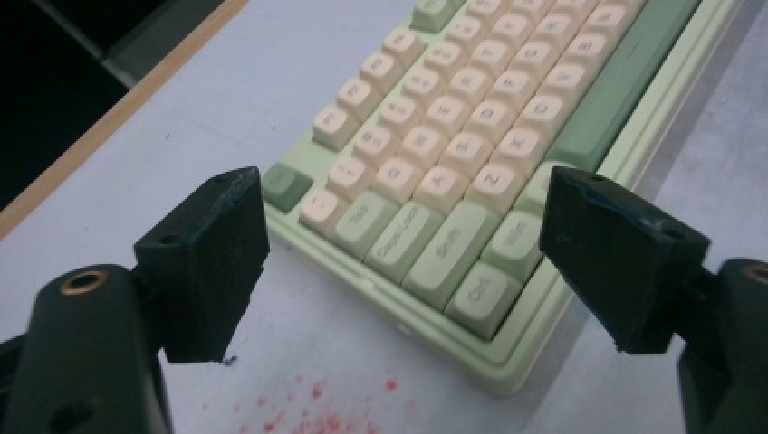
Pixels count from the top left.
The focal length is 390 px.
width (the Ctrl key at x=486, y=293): 1.7 cm
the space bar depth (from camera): 14.4 cm
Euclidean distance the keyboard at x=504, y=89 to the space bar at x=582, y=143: 4.2 cm
